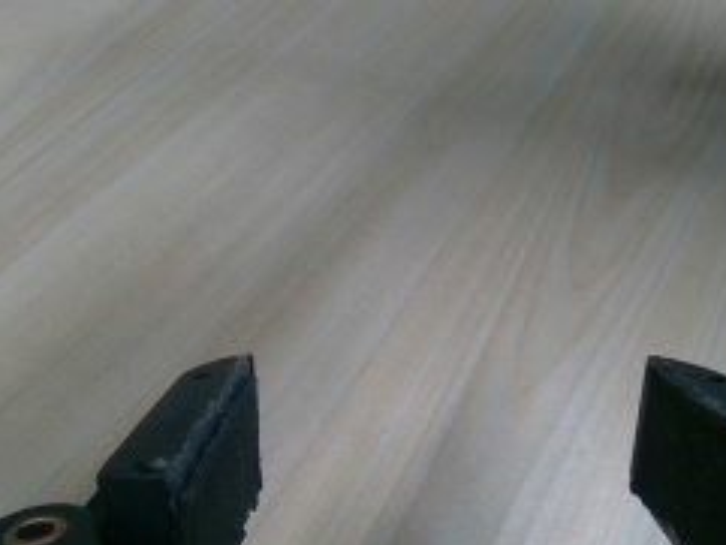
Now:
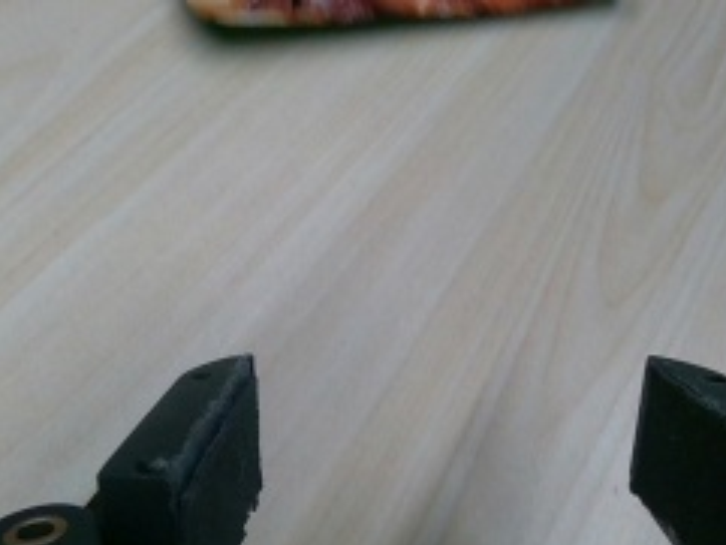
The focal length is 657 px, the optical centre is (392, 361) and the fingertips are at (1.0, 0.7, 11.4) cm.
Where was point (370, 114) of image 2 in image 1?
[360, 104]
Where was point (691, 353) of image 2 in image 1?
[652, 335]
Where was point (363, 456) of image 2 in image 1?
[349, 413]
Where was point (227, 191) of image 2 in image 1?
[223, 168]
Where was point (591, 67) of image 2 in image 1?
[567, 70]
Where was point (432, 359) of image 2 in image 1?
[414, 330]
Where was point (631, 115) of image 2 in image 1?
[602, 116]
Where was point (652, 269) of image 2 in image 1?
[618, 257]
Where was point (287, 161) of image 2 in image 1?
[281, 143]
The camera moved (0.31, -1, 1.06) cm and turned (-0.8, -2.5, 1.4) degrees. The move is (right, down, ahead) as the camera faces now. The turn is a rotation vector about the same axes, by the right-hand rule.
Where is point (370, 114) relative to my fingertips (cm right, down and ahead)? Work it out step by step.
In image 1: (360, 104)
Lens distortion: small
With the camera's turn undone = (360, 104) rotated by (0.8, 2.5, -1.4) degrees = (382, 94)
Parallax in y = 94 - 114 = -20 px
Pixels from centre = 94 - 361 = -267 px
Depth = (focal length × move down - pixels from centre × move ahead) / parallax = (657 × (-1) - (-267) × 1.06) / (-20) = (-657 - (-283.02)) / (-20) = -373.98 / (-20) = 18.7 cm
Right of the camera = (x - centre x) × depth / focal length = (370 - 392) × 18.7 / 657 = -0.6 cm
Down from the camera = (y - centre y) × depth / focal length = (114 - 361) × 18.7 / 657 = -7.0 cm
Offset = (right, down, depth) - fingertips = (-0.6, -7.0, 18.7) - (1.0, 0.7, 11.4) = (-1.6, -7.7, 7.3) cm
Between the fingers? no
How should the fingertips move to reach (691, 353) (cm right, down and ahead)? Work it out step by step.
In image 1: (652, 335)
Lens distortion: small
With the camera's turn undone = (652, 335) rotated by (0.8, 2.5, -1.4) degrees = (685, 318)
Parallax in y = 318 - 353 = -35 px
Pixels from centre = 318 - 361 = -43 px
Depth = (focal length × move down - pixels from centre × move ahead) / parallax = (657 × (-1) - (-43) × 1.06) / (-35) = (-657 - (-45.58)) / (-35) = -611.42 / (-35) = 17.5 cm
Right of the camera = (x - centre x) × depth / focal length = (691 - 392) × 17.5 / 657 = 8.0 cm
Down from the camera = (y - centre y) × depth / focal length = (353 - 361) × 17.5 / 657 = -0.2 cm
Offset = (right, down, depth) - fingertips = (8.0, -0.2, 17.5) - (1.0, 0.7, 11.4) = (7.0, -0.9, 6.1) cm
Between the fingers? no
